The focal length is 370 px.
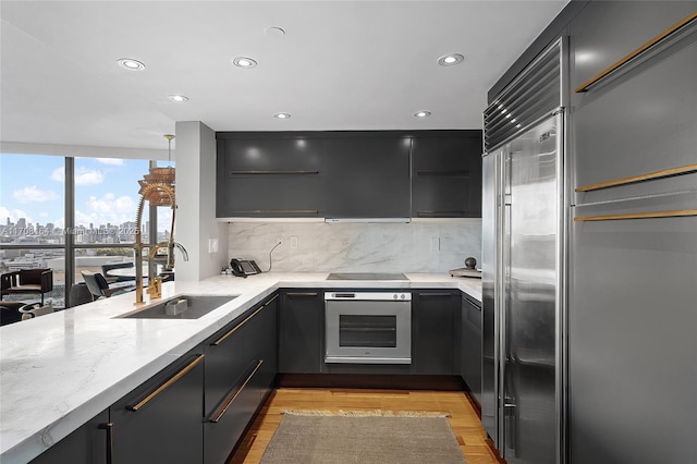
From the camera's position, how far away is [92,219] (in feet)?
17.5

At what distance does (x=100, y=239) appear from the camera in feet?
17.7

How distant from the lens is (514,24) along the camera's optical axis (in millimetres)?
1672

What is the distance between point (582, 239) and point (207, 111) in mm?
2660

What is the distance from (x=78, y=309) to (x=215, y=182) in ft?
5.83

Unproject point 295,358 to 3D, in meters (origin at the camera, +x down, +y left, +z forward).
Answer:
(1.08, 0.45, 3.17)

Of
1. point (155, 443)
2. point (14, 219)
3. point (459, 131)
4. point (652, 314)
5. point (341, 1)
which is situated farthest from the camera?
point (14, 219)

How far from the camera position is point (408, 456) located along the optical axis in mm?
2250

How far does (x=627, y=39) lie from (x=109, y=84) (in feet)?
9.94

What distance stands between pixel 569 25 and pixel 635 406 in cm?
139

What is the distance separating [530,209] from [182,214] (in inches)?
105

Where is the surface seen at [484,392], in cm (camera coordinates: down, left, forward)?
(102, -86, 238)

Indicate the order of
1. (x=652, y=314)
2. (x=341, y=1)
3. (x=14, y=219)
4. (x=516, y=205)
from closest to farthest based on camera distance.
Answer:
(x=652, y=314) < (x=341, y=1) < (x=516, y=205) < (x=14, y=219)

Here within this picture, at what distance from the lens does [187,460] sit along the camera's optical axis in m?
1.51

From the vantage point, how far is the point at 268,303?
112 inches

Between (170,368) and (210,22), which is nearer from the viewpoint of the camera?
(170,368)

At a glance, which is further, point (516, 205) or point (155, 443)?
point (516, 205)

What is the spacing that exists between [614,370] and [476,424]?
5.69ft

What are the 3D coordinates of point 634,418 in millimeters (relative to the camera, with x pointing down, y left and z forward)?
(543, -831, 1087)

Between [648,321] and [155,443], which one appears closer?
[648,321]

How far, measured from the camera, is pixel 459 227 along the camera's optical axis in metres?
3.80

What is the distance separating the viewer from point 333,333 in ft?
10.3

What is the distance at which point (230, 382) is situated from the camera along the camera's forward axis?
6.65ft
